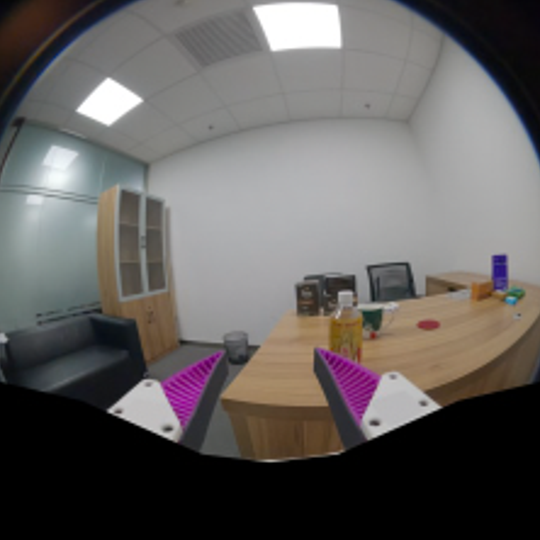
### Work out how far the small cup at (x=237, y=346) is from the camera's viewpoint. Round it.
Close to 194 cm.

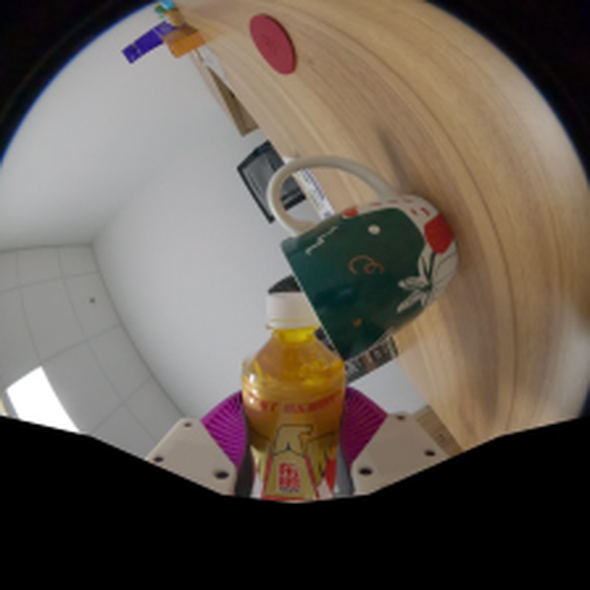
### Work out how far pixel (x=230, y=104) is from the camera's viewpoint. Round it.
Close to 73 cm.

